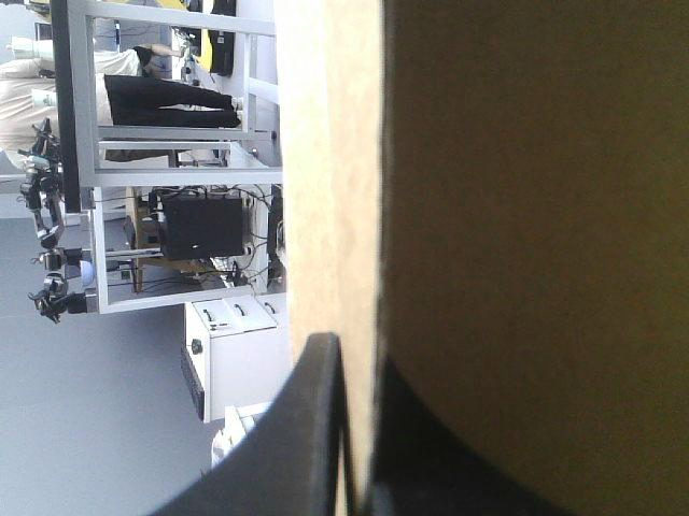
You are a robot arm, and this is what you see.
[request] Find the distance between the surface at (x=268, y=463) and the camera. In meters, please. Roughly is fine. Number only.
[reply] 0.07
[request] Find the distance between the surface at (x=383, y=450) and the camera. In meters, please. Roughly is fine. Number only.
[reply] 0.07
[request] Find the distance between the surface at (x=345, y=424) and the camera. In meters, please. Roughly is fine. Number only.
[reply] 0.10
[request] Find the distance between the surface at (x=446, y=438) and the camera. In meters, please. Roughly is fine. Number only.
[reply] 0.08
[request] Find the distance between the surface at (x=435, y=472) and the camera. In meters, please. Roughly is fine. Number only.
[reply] 0.07
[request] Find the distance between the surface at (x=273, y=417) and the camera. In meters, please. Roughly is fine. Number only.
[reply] 0.08
